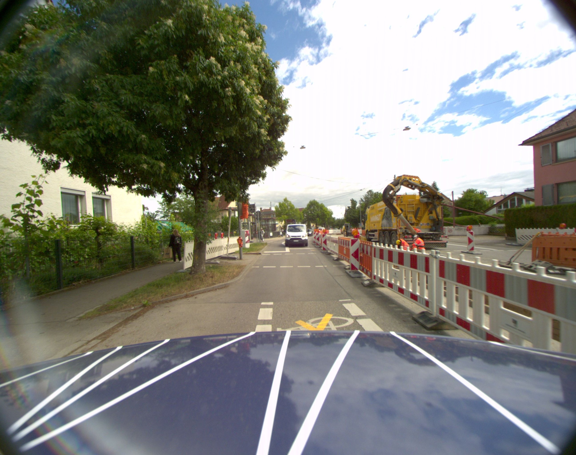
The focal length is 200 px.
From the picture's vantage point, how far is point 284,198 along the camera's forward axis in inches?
2523

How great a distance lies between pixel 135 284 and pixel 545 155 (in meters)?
25.2

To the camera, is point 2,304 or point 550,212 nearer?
point 2,304

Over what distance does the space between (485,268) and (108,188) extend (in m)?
13.6

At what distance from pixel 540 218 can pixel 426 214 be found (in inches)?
295

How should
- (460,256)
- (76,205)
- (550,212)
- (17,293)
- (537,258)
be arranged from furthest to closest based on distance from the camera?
1. (550,212)
2. (460,256)
3. (76,205)
4. (537,258)
5. (17,293)

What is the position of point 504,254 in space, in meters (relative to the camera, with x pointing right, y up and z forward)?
(12.43, -1.44, 11.66)

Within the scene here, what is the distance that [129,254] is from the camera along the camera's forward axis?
8384mm

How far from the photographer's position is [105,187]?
19.0 ft

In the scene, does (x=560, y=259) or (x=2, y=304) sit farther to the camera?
(x=560, y=259)

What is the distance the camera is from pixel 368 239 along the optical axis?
2155 centimetres

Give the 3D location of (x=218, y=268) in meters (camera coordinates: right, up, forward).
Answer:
(-2.95, -1.61, 8.41)

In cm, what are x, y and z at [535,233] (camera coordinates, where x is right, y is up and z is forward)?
(1473, -24, 1212)

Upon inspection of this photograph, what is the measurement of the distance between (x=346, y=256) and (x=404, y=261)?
3.64 m

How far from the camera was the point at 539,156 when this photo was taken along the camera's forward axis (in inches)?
577

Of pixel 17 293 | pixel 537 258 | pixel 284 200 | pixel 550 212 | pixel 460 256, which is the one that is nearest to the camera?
pixel 17 293

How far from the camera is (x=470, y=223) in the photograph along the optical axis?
36409 mm

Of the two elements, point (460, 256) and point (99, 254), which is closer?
point (99, 254)

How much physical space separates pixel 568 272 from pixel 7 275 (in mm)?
16954

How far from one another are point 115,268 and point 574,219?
24.0m

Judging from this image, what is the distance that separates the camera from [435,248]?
40.6ft

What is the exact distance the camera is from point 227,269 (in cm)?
800

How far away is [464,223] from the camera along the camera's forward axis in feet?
120
